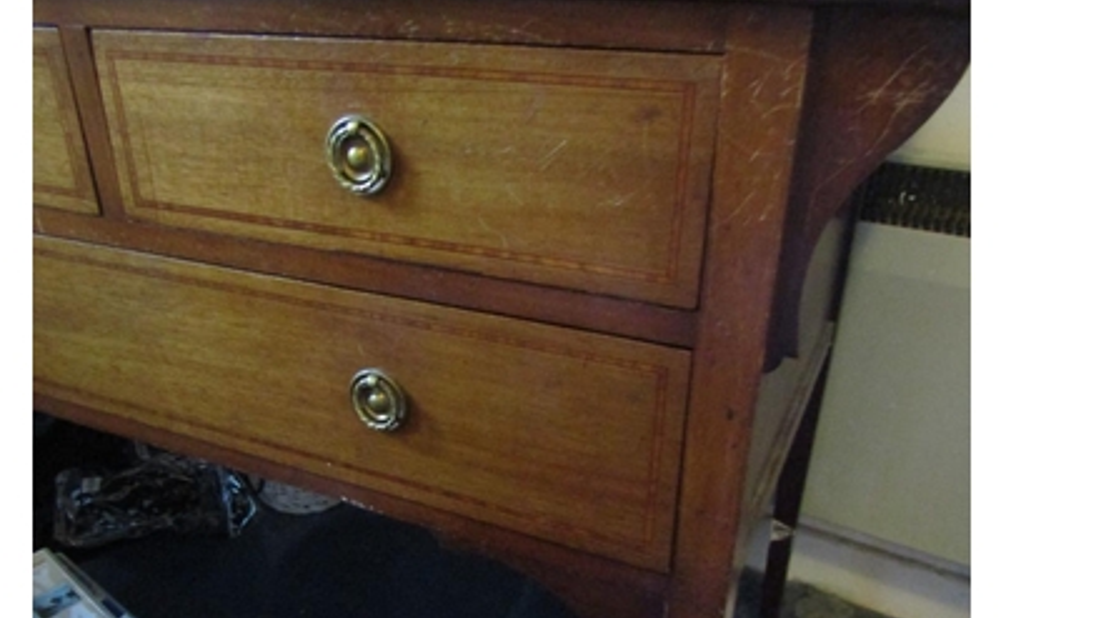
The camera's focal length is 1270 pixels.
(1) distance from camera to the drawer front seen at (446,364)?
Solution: 81.2cm.
